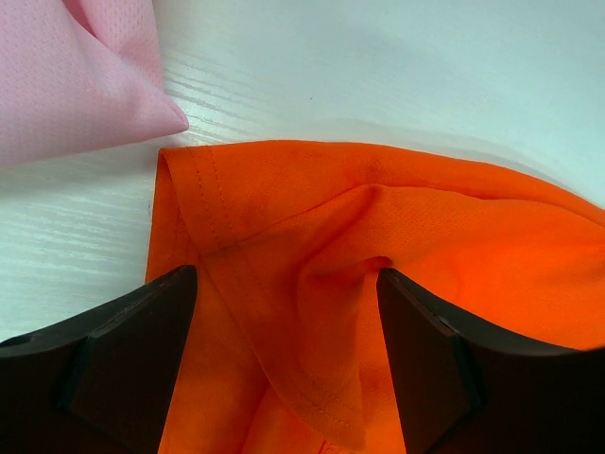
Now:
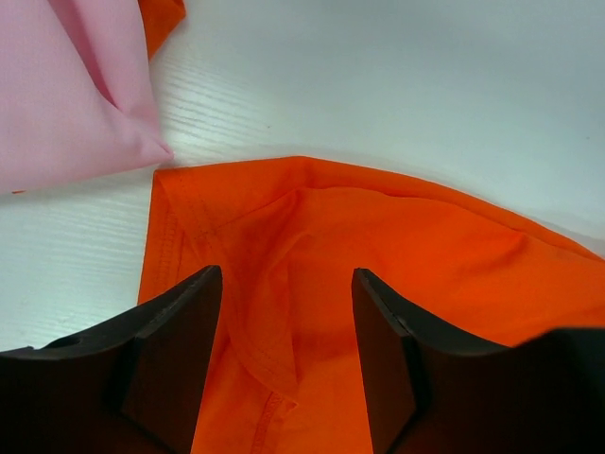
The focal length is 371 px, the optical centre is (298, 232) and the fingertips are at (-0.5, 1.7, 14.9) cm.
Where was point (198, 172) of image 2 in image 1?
[219, 153]
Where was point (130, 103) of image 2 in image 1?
[121, 34]
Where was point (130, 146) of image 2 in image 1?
[121, 102]
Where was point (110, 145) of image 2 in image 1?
[87, 98]
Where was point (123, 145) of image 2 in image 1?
[109, 100]
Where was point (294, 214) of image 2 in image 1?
[353, 222]
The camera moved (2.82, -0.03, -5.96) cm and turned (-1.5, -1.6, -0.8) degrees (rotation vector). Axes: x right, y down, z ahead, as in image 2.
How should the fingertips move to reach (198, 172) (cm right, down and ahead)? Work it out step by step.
Match in image 1: (219, 153)
Lens distortion: small
With the camera's turn undone = (219, 153) rotated by (1.5, 1.6, 0.8) degrees = (231, 142)
Shift in x = 231 - 198 = 33 px
Pixels from centre = 231 - 298 = -67 px
Depth = (focal length * move right - pixels from centre * move ahead) / shift = (371 * 2.82 - (-67) * (-5.96)) / 33 = (1046.22 - 399.32) / 33 = 646.9 / 33 = 19.6 cm
Right of the camera = (x - centre x) * depth / focal length = (198 - 298) * 19.6 / 371 = -5.3 cm
Down from the camera = (y - centre y) * depth / focal length = (172 - 232) * 19.6 / 371 = -3.2 cm
From the fingertips = (right, down, depth) - fingertips = (-5.3, -3.2, 19.6) - (-0.5, 1.7, 14.9) = (-4.8, -4.9, 4.7) cm
Would closing now pinch that exact spot? no
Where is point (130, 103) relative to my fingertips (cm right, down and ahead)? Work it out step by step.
Match in image 1: (121, 34)
Lens distortion: small
With the camera's turn undone = (121, 34) rotated by (1.5, 1.6, 0.8) degrees = (134, 22)
Shift in y = 22 - 103 = -81 px
Pixels from centre = 22 - 232 = -210 px
Depth = (focal length * move down - pixels from centre * move ahead) / shift = (371 * (-0.03) - (-210) * (-5.96)) / (-81) = (-11.13 - 1251.6) / (-81) = -1262.73 / (-81) = 15.6 cm
Right of the camera = (x - centre x) * depth / focal length = (130 - 298) * 15.6 / 371 = -7.1 cm
Down from the camera = (y - centre y) * depth / focal length = (103 - 232) * 15.6 / 371 = -5.4 cm
From the fingertips = (right, down, depth) - fingertips = (-7.1, -5.4, 15.6) - (-0.5, 1.7, 14.9) = (-6.6, -7.1, 0.7) cm
Would closing now pinch that exact spot? no
